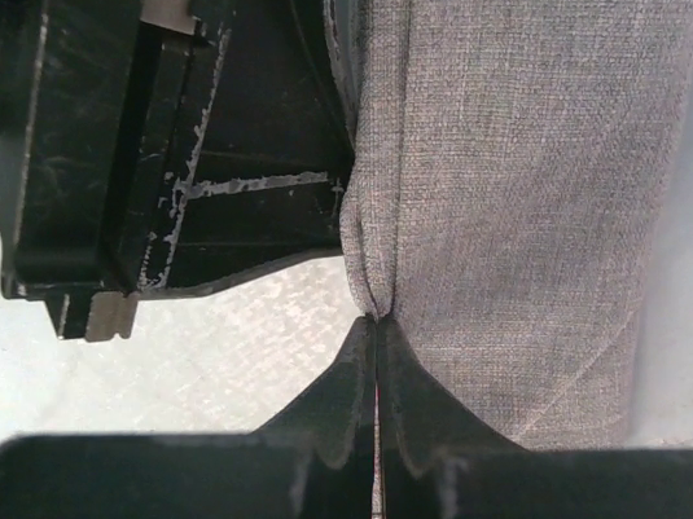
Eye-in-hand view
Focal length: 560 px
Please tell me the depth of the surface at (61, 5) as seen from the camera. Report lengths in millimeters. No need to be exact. 66
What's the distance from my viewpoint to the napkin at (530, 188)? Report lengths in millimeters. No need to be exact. 137
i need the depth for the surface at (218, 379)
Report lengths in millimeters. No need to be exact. 207
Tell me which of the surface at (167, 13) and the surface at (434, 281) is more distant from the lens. surface at (434, 281)
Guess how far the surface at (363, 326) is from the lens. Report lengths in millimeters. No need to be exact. 135
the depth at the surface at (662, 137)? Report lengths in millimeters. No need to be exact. 132
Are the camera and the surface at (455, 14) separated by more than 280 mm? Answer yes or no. No.
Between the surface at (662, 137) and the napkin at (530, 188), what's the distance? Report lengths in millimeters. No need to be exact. 34
